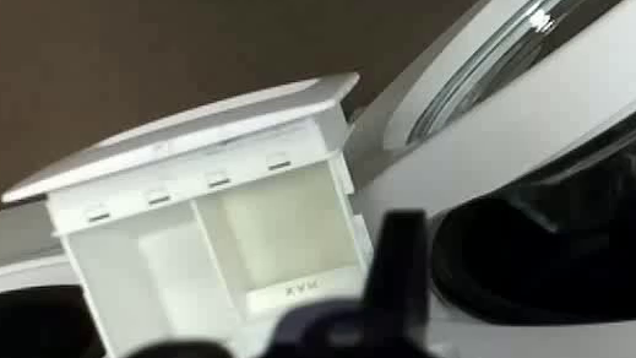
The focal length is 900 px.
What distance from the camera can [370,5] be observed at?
31.26 inches

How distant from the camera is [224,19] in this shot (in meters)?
0.817

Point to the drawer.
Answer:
(276, 234)

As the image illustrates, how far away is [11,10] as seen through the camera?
33.18 inches

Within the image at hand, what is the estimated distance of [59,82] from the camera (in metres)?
0.857

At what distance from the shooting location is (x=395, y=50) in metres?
0.803

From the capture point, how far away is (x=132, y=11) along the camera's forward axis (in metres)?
0.827
